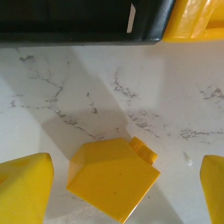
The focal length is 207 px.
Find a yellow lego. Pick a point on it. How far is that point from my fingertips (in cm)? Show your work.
Where the fingertips would meet: pixel (127, 165), depth ≈ 9.5 cm
Yellow lego: pixel (112, 178), depth ≈ 8.8 cm
Ahead = object depth - fingertip depth = 8.8 - 9.5 = -0.7 cm
Right of the fingertips ≈ -0.6 cm
Down from the fingertips ≈ 0.4 cm
Distance = sqrt(ahead^2 + right^2 + down^2) = sqrt((-0.7)^2 + (-0.6)^2 + 0.4^2) = 1.0 cm
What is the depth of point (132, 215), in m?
0.127
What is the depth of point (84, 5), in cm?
7.3
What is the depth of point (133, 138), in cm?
12.1
